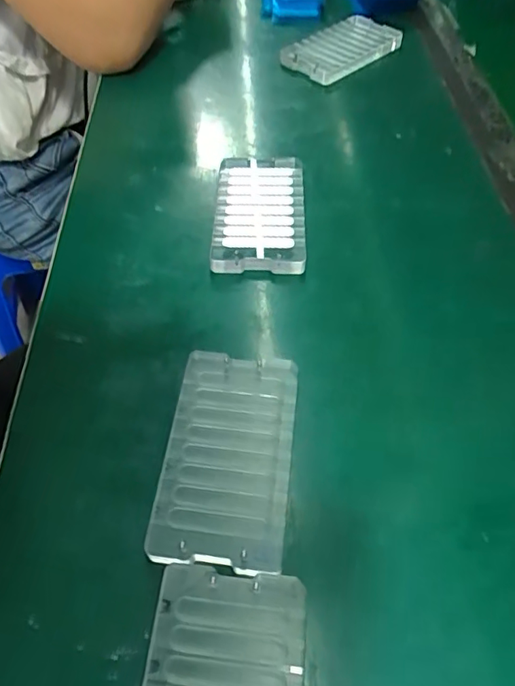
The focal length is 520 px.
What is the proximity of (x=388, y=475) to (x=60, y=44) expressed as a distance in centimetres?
52.0

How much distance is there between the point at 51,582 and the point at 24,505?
0.045m

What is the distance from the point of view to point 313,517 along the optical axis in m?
0.269

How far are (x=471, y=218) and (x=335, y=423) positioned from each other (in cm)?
21.9

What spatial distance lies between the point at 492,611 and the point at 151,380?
21.4 cm

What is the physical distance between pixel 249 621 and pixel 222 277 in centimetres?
22.6

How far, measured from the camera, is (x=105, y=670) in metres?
0.224

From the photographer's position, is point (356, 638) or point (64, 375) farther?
point (64, 375)

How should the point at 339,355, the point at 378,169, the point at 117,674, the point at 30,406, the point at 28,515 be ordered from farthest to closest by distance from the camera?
the point at 378,169, the point at 339,355, the point at 30,406, the point at 28,515, the point at 117,674

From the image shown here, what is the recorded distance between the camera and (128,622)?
237 mm

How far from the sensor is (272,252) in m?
0.374

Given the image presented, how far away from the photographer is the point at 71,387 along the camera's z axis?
1.023 ft

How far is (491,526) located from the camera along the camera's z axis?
0.268 meters

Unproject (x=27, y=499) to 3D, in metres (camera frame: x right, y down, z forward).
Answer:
(-0.124, 0.085, 0.272)

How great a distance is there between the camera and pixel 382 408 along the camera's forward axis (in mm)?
314

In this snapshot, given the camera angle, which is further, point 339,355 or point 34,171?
point 34,171

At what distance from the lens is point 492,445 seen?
11.78 inches

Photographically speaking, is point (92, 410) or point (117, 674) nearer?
point (117, 674)

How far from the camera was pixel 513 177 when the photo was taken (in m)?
0.440

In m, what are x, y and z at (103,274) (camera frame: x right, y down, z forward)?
(-0.112, -0.049, 0.374)

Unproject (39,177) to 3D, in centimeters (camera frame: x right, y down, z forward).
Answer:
(-29.9, -22.6, 70.7)

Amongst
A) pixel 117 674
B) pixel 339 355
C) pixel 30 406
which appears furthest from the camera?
pixel 339 355

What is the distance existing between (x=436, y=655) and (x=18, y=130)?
0.672m
